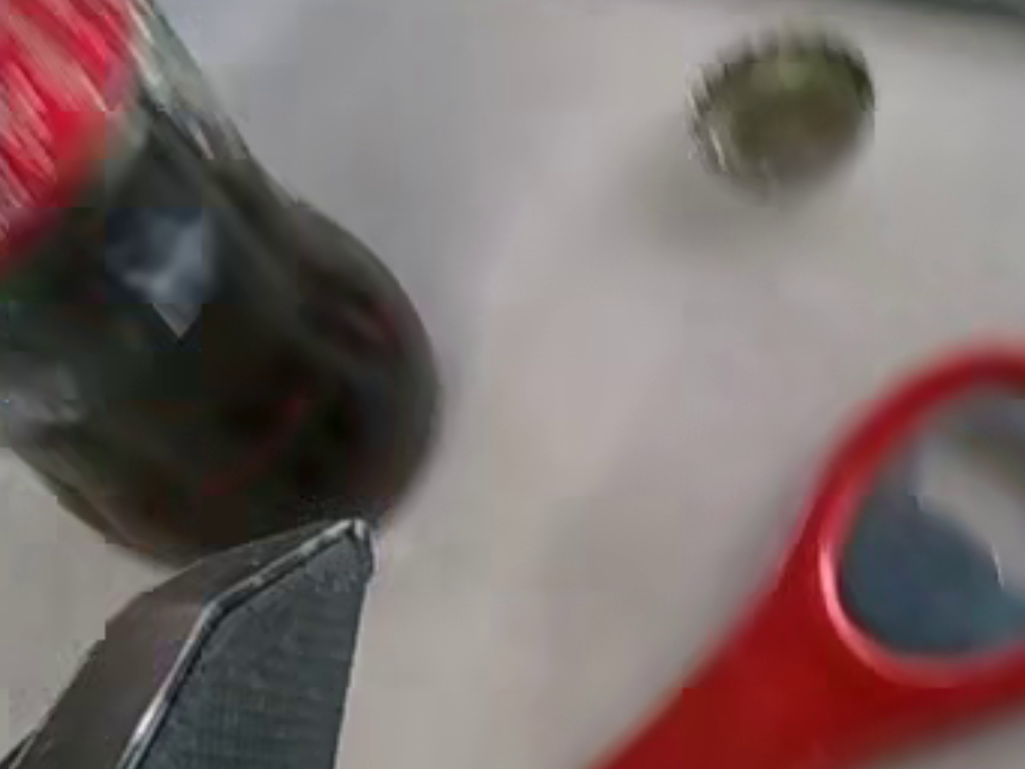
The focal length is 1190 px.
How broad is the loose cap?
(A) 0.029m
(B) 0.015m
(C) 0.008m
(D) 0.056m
A
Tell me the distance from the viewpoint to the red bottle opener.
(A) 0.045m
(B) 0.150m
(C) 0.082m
B
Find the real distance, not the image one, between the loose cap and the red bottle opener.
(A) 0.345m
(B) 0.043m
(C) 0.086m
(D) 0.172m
C
